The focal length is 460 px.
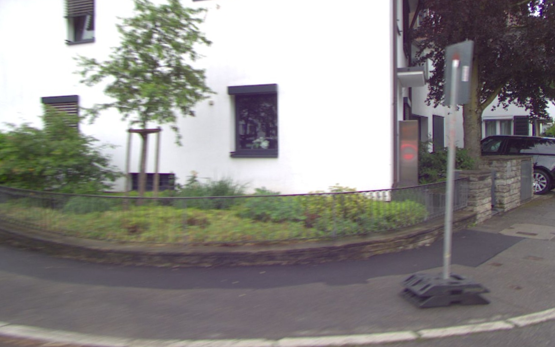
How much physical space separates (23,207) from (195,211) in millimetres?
3669

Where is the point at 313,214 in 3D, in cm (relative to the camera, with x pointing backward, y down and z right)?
(-770, 66, 60)

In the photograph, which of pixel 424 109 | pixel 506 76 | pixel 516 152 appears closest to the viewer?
pixel 516 152

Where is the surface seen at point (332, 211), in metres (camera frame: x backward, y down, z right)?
(-7.67, 0.60, 0.91)

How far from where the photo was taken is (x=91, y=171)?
32.9 feet

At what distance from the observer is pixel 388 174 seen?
965cm

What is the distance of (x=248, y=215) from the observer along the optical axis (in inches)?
312

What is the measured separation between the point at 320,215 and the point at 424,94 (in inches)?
505

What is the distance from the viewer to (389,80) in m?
9.50

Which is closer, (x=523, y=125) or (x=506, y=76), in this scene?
(x=506, y=76)

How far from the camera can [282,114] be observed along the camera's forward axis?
1032cm

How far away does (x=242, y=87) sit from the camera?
10418mm

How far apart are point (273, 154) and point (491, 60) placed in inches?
312

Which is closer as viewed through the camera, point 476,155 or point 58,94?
point 58,94

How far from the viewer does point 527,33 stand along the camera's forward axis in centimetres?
1311

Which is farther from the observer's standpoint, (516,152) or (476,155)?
(476,155)

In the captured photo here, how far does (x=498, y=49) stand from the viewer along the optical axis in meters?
12.9

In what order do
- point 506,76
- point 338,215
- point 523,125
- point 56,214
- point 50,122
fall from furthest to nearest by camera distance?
point 523,125 → point 506,76 → point 50,122 → point 56,214 → point 338,215

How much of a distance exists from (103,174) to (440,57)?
475 inches

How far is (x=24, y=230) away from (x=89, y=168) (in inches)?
107

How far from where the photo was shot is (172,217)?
285 inches

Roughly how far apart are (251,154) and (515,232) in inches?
217

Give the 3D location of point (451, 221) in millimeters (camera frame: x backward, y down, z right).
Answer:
(-8144, 797, 3039)
